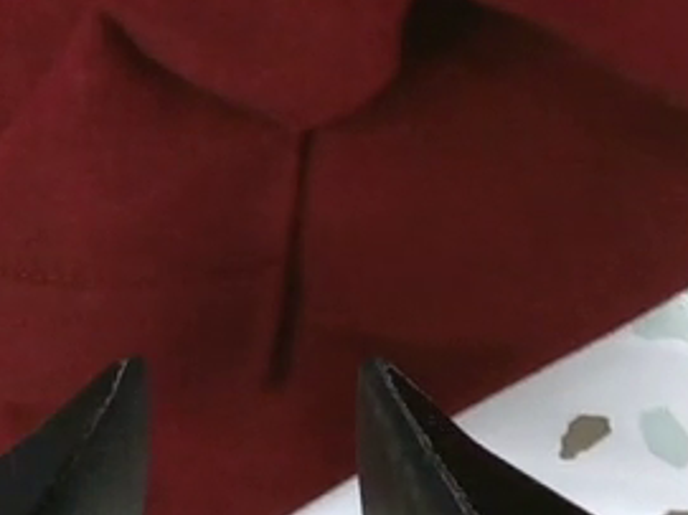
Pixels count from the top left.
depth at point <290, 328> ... 17.5 centimetres.
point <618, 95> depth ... 15.6 centimetres.
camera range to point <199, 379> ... 17.8 centimetres.
